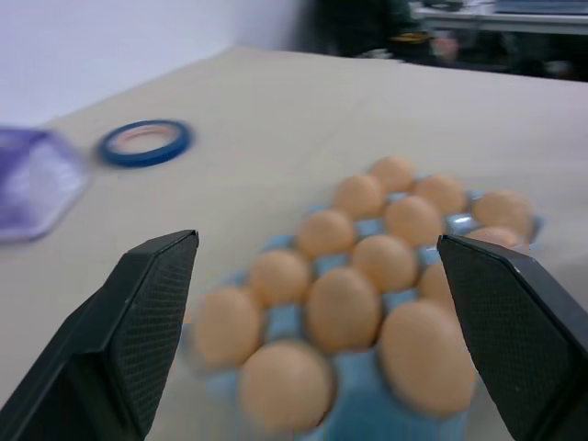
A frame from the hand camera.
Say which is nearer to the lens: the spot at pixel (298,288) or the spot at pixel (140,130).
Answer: Should be the spot at pixel (298,288).
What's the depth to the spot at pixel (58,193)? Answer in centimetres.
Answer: 35.4 centimetres, roughly.
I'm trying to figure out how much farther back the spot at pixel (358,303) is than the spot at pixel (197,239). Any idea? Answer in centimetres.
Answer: About 9.5 centimetres further away.
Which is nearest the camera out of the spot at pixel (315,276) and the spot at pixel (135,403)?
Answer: It's the spot at pixel (135,403).
